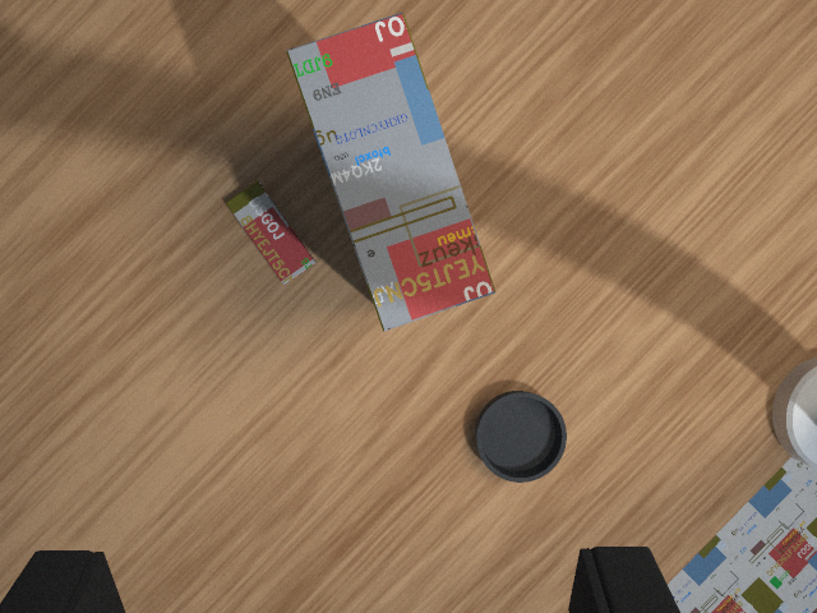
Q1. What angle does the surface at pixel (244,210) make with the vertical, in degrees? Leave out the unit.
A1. 90

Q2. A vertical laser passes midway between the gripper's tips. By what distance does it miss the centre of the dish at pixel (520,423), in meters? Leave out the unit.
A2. 0.14

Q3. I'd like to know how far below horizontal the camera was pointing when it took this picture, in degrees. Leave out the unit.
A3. 85

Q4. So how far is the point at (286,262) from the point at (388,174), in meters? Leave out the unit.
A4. 0.20

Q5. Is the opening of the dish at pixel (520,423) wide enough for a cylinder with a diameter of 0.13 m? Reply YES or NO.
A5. NO

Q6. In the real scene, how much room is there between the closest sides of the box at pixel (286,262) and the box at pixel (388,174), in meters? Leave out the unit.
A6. 0.03

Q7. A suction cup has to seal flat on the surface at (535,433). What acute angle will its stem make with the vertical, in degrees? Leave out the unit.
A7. 0

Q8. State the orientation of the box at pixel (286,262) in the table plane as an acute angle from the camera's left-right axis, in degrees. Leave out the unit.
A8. 55

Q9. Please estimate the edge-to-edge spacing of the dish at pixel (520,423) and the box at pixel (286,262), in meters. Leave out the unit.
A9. 0.17

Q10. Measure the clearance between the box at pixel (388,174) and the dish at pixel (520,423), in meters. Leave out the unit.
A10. 0.09

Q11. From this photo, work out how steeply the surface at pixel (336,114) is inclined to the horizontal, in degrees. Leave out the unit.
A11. 0

